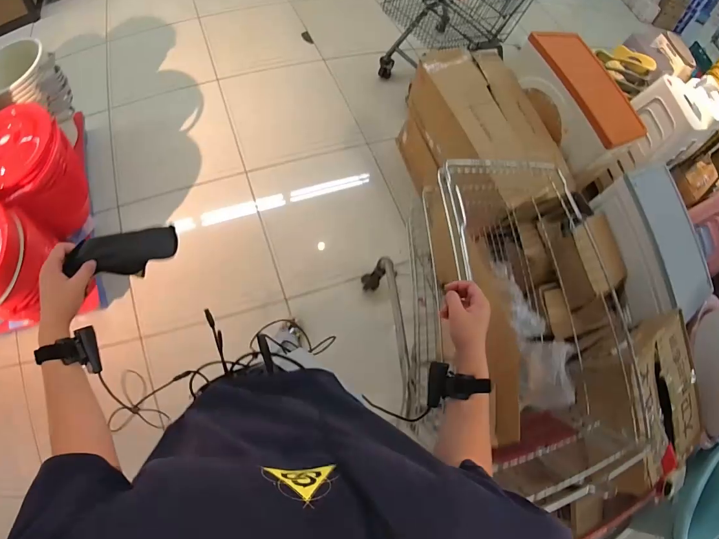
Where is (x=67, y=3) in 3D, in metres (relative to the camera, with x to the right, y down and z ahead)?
(-1.964, -1.873, 1.740)

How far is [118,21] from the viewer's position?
5.770 feet

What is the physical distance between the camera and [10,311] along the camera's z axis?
0.78 metres

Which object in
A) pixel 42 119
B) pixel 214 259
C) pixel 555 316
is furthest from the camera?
pixel 214 259

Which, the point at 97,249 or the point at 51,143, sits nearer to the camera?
the point at 97,249

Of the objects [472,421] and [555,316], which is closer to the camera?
[472,421]

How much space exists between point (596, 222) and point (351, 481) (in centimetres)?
157.3

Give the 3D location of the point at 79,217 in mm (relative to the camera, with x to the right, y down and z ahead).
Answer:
(-961, -166, 1118)

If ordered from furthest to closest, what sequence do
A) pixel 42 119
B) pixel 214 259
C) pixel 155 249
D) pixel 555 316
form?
pixel 214 259 → pixel 555 316 → pixel 42 119 → pixel 155 249

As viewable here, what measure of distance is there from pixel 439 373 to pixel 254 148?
5.202 feet

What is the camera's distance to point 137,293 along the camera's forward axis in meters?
1.38

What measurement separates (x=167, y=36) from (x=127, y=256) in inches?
76.24

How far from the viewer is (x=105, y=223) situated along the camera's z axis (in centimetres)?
138.0

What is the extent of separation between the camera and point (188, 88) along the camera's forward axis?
5.603 feet

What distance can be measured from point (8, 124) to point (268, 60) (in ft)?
4.42

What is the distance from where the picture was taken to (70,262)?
44.9 centimetres

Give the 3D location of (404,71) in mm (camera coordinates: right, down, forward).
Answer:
(279, -1044, 1940)

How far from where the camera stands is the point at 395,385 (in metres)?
1.39

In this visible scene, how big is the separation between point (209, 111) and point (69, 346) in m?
1.59

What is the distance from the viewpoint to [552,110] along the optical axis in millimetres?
1427

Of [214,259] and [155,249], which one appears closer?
[155,249]

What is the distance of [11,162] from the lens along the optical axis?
79.9 cm

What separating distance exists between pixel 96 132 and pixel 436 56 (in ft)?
5.23
